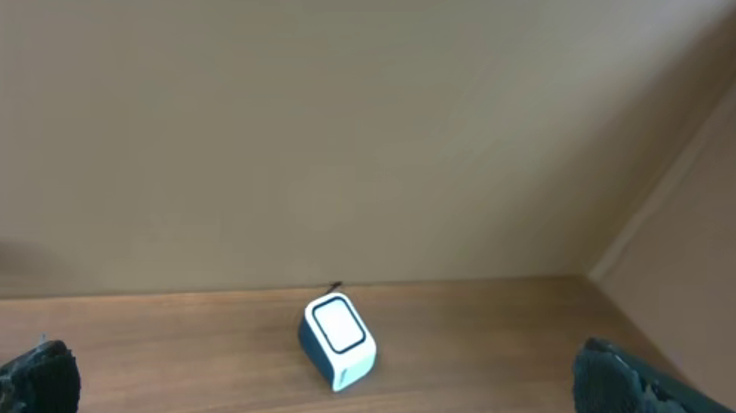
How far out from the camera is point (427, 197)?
33.73 inches

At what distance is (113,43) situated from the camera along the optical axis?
0.526 meters

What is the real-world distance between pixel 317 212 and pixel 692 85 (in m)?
0.707

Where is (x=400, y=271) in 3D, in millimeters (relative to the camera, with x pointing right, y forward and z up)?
(62, 966, -129)

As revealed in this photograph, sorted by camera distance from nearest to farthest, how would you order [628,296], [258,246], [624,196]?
[258,246]
[624,196]
[628,296]

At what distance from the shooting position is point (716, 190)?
952 millimetres

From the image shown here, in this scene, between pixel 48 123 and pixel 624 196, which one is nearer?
pixel 48 123

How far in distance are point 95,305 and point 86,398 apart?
165 millimetres

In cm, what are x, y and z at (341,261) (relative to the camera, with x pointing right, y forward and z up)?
(-5.1, 89.0, -10.1)

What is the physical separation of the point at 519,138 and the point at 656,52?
0.844 feet

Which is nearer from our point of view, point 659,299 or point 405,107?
point 405,107

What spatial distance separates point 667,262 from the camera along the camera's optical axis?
3.397 feet

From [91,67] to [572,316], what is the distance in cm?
99.2

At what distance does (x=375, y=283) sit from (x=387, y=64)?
0.458 meters

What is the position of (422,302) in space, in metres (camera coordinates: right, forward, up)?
(0.105, 0.956, -0.188)

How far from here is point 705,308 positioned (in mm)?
968

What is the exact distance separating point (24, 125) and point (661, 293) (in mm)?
1170

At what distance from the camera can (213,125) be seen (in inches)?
24.96

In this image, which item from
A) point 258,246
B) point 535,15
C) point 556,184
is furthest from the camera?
point 556,184

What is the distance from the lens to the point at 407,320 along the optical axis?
0.904 metres

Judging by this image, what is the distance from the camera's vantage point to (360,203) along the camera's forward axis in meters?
0.813

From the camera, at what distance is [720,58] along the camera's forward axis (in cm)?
87.6

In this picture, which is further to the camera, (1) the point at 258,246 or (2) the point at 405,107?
(1) the point at 258,246
